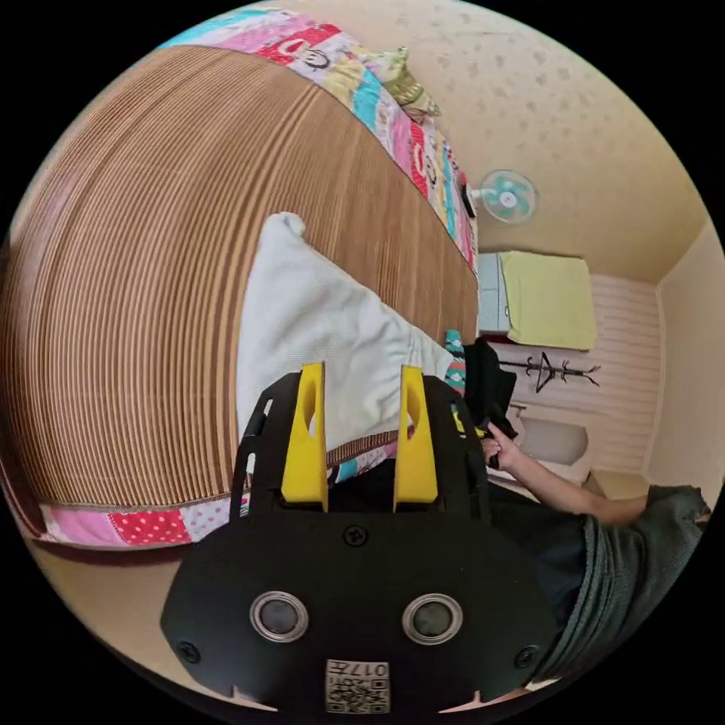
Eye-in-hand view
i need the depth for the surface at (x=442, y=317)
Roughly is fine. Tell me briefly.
The surface at (x=442, y=317) lies at roughly 76cm from the camera.

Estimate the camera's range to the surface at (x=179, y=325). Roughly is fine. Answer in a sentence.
The distance from the camera to the surface at (x=179, y=325) comes out to 19cm.

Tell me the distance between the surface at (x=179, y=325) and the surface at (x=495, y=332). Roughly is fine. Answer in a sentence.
The surface at (x=179, y=325) and the surface at (x=495, y=332) sit about 233cm from each other.

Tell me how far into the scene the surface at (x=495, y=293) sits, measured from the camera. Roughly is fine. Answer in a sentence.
The z-distance from the camera to the surface at (x=495, y=293) is 185cm.

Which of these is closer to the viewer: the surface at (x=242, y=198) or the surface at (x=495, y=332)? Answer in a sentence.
Depth-wise, of the surface at (x=242, y=198) and the surface at (x=495, y=332), the nearer is the surface at (x=242, y=198).

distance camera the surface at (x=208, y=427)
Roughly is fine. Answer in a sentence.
Relative to the camera, the surface at (x=208, y=427) sits at a depth of 22cm.

